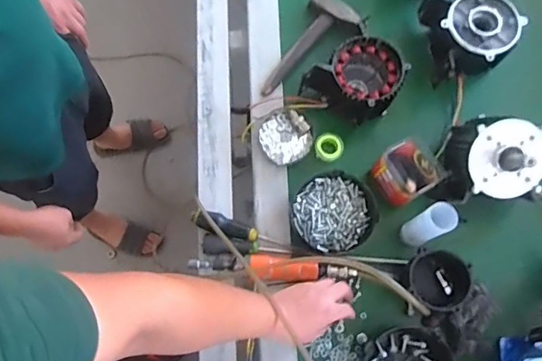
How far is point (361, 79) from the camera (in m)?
0.794
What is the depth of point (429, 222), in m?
0.728
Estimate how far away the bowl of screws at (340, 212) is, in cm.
79.9
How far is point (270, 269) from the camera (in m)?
0.743
